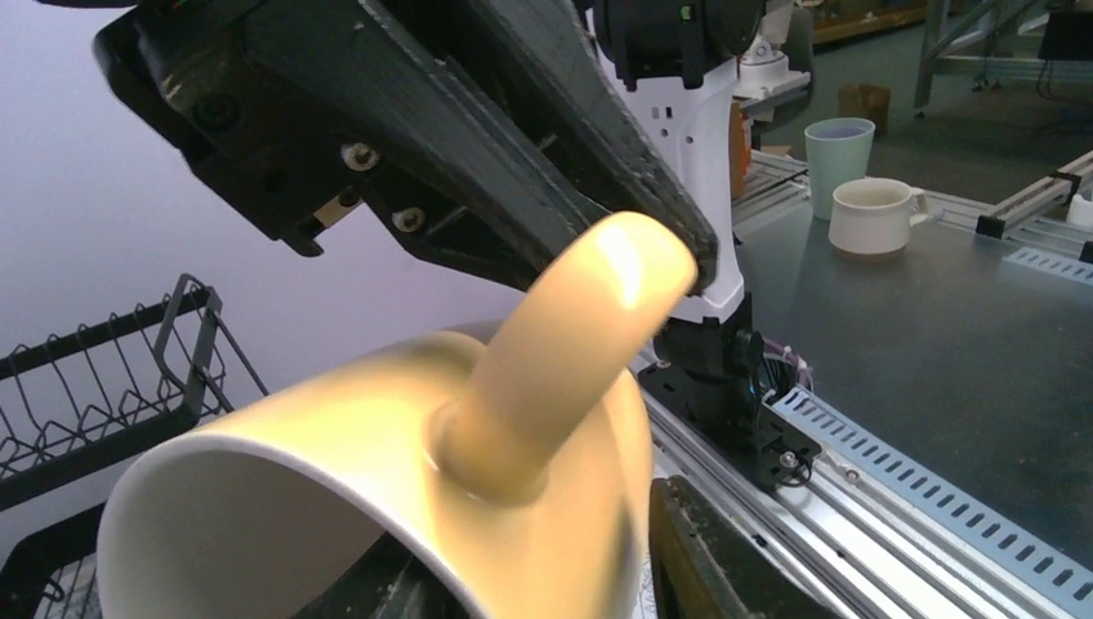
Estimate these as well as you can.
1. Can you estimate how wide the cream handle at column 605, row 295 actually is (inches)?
0.5
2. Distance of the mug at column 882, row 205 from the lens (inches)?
28.8
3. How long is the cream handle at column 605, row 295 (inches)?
1.5
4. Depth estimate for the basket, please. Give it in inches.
23.2
